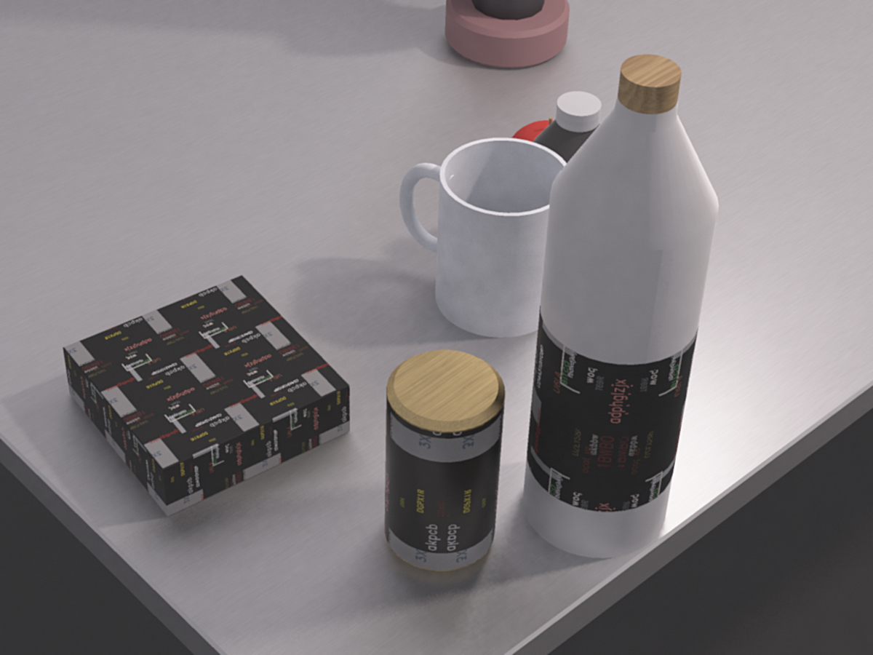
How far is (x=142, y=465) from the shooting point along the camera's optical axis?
1.031m

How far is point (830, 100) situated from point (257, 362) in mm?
578

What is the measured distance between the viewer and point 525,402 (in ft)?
3.654

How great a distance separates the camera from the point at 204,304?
111.5cm

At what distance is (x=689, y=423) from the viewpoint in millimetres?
1103

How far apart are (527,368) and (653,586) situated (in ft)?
3.736

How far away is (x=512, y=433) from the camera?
109.1cm

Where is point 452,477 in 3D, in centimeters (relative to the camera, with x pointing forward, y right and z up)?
(94.6, 0.9, -8.3)

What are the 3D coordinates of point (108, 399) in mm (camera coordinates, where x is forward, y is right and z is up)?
(1044, -200, -44)

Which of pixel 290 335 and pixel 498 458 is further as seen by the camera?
pixel 290 335

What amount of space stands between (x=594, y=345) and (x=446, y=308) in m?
0.273

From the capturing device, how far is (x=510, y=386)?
1124mm

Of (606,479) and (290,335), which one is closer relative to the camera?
(606,479)

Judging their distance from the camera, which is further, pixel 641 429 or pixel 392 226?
pixel 392 226

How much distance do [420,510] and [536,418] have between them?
8.5 cm

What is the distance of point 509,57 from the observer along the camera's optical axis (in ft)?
4.613

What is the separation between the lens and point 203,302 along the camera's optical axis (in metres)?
1.116

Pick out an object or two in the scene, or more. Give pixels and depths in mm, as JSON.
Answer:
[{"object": "box", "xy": [206, 392], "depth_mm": 1052}, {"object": "mug", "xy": [487, 243], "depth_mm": 1110}]
